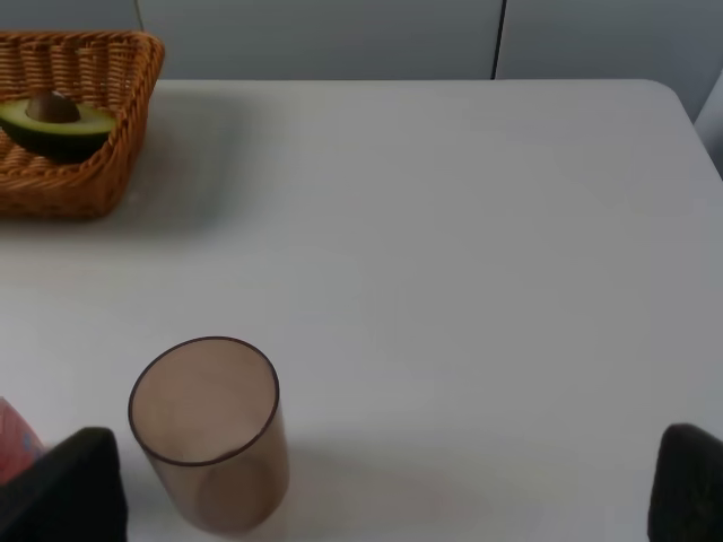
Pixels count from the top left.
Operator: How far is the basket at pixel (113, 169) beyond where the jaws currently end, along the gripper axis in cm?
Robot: 38.1
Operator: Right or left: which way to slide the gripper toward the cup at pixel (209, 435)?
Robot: left
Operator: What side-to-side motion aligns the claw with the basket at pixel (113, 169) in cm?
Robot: 17.8 to the left
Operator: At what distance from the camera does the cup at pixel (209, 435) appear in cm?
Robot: 37.8
